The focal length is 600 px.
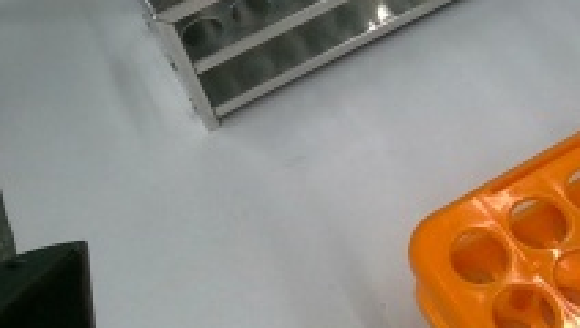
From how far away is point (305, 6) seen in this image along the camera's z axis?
0.269 m

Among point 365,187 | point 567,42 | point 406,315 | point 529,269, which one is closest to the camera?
point 529,269

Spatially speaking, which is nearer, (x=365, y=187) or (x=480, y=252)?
(x=480, y=252)

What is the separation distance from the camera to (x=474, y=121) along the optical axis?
0.885 ft

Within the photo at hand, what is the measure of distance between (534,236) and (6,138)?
0.262 meters

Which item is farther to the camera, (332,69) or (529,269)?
(332,69)

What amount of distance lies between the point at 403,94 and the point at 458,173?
2.03 inches

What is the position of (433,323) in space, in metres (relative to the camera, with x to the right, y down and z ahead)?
(0.050, 0.056, 0.201)

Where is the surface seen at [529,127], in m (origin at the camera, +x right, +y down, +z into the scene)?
(0.107, -0.016, 0.262)

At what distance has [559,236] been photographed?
0.183m

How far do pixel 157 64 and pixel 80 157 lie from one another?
0.215 ft

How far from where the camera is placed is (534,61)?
283 millimetres

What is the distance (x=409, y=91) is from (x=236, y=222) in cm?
10.3

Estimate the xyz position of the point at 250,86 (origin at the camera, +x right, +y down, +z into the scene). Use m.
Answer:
(-0.018, -0.036, 0.288)

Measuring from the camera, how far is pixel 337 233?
0.250m

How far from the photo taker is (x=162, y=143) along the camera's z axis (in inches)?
11.64

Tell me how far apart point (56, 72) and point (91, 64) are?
2.1 cm

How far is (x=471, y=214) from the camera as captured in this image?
7.43 inches

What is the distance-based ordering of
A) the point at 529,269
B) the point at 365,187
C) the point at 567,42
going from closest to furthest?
the point at 529,269 < the point at 365,187 < the point at 567,42

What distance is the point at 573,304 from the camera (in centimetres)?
16.6

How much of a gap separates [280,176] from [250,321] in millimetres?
69

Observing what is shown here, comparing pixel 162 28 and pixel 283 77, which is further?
pixel 283 77

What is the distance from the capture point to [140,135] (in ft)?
0.988
